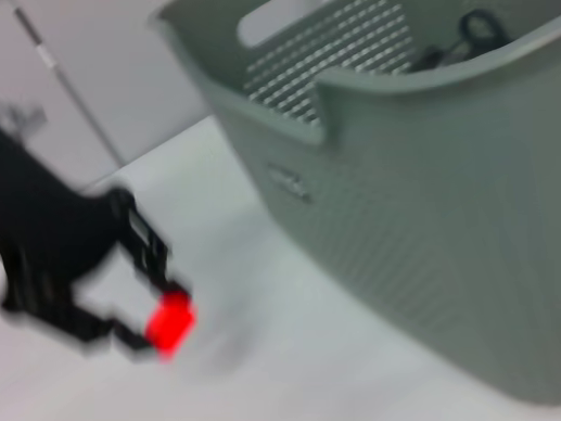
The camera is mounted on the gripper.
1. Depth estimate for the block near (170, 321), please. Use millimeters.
389 mm
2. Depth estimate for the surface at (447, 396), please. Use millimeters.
348 mm
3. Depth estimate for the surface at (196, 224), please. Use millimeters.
615 mm
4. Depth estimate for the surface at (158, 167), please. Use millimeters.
761 mm
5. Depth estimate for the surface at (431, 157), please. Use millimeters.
228 mm
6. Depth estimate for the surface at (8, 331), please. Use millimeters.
606 mm
